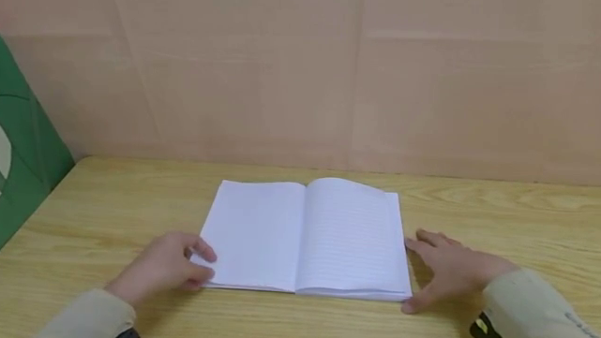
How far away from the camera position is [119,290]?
1.496 feet

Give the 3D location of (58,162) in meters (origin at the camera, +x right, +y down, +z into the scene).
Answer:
(-0.415, -0.013, 0.760)

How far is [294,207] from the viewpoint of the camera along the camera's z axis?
26.88 inches

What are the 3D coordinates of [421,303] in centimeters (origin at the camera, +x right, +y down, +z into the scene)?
(14.3, 17.7, 54.5)

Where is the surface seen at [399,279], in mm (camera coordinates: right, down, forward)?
(127, 157, 586)

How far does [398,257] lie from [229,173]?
1.036ft

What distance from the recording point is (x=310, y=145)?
728mm

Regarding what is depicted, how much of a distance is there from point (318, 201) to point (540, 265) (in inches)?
12.45

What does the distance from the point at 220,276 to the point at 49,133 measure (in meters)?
0.414

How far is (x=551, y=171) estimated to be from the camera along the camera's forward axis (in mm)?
751

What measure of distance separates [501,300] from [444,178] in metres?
0.347

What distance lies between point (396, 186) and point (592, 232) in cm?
28.7

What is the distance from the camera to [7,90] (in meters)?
0.616

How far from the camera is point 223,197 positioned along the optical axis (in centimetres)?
70.2

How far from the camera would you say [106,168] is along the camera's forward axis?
2.547 ft

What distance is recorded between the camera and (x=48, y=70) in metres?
0.653

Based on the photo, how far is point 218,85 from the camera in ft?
2.133
